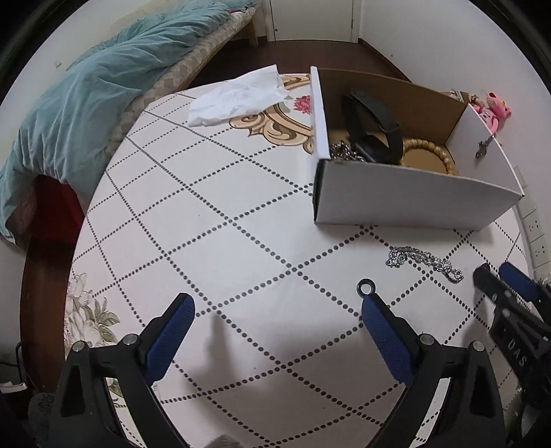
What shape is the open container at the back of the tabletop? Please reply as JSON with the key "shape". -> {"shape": "rectangular"}
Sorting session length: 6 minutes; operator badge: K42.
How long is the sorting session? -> 6 minutes
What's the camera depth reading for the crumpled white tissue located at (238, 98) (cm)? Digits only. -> 22.5
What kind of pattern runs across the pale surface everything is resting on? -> Crisscrossing dark lines forming diamonds
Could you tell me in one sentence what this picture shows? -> Black gripper fingers reach over a patterned tabletop that holds an open box of small items, a folded white tissue or cloth, and a few small trinkets.
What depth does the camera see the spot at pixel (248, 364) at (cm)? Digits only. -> 12.1
